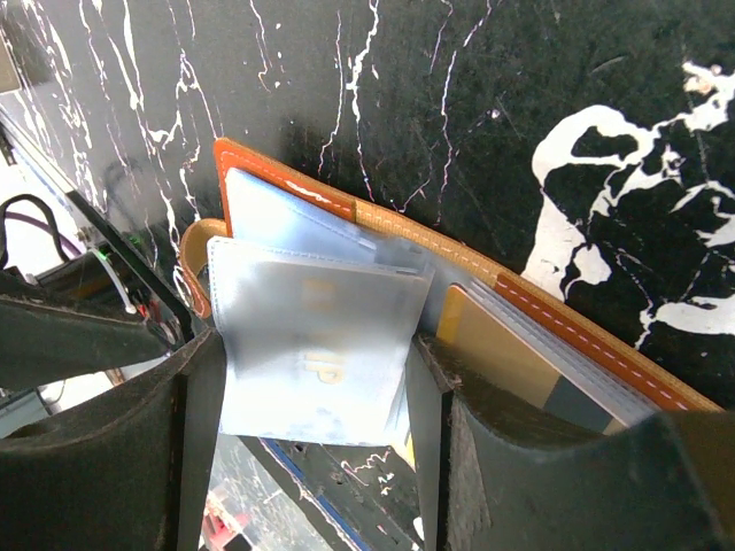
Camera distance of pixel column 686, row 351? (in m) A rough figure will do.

0.10

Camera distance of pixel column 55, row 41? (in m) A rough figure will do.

0.27

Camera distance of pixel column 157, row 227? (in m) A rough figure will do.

0.29

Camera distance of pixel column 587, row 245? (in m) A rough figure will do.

0.10

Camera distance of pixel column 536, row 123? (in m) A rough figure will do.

0.10

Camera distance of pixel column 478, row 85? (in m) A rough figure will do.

0.10

